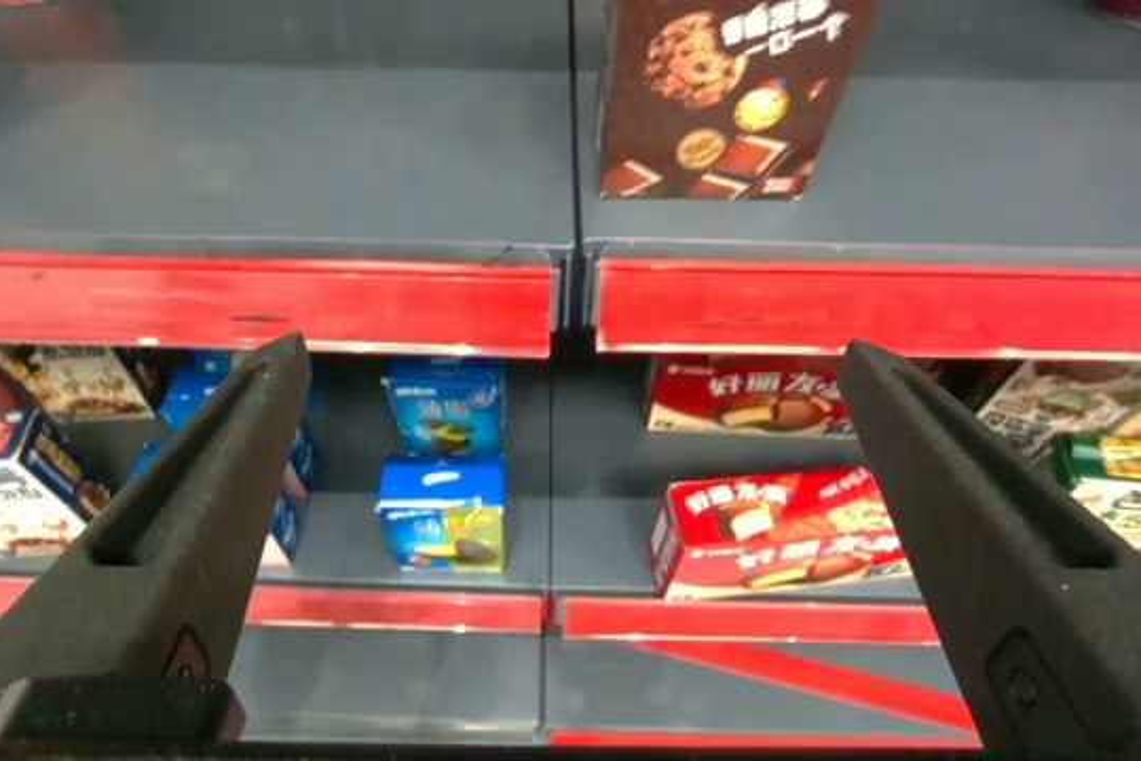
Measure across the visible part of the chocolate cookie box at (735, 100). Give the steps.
Physical size ~ 9.3 cm
Edge pixels: (601, 100), (839, 100)
Size in pixels = 839 - 601 = 238 px
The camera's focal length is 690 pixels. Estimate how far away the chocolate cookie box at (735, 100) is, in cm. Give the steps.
Depth = focal length * physical size / size in pixels = 690 * 9.3 / 238 = 27.0 cm
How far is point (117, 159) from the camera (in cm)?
32.9
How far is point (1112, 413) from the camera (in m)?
0.613
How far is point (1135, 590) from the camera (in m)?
0.072
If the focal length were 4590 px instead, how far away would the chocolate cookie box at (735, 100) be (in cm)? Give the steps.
Depth = focal length * physical size / size in pixels = 4590 * 9.3 / 238 = 179.4 cm
